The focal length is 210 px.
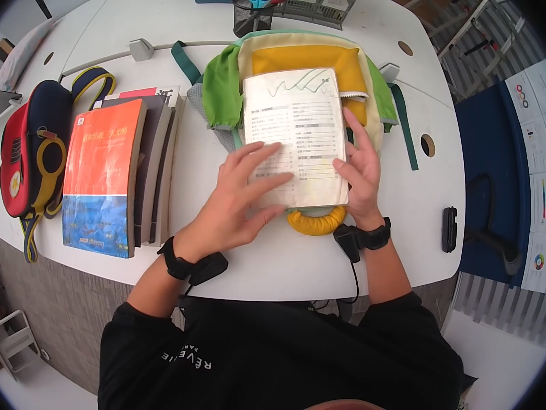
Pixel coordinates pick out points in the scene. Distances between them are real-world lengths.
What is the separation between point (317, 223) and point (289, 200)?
0.07m

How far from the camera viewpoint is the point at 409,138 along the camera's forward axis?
38.5 cm

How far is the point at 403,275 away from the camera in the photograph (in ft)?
1.03

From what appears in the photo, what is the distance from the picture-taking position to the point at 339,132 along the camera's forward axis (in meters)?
0.27

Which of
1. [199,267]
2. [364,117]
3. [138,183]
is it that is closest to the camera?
[138,183]

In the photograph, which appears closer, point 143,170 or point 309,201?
point 143,170

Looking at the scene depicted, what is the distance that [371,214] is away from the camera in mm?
278

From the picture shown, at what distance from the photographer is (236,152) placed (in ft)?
0.85

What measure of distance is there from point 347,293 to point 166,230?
0.34m

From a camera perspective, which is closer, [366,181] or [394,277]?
[366,181]

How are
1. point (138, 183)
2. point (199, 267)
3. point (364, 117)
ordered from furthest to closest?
point (364, 117), point (199, 267), point (138, 183)

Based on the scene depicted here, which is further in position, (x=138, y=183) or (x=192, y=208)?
(x=192, y=208)

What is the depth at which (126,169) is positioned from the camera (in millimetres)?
203

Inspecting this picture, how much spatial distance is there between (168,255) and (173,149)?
0.593 feet

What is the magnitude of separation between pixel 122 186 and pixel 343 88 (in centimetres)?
33.5

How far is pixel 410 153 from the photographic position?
386mm

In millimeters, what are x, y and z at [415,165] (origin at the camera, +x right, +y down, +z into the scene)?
(320, -88, 385)

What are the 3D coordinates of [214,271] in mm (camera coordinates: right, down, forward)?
(-86, 99, 290)

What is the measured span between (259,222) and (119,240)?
0.595ft

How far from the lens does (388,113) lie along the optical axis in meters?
0.29

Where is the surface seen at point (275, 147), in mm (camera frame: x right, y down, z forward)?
(3, -74, 264)

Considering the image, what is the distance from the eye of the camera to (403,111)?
37.8 centimetres

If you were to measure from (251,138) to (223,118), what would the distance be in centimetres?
5.5
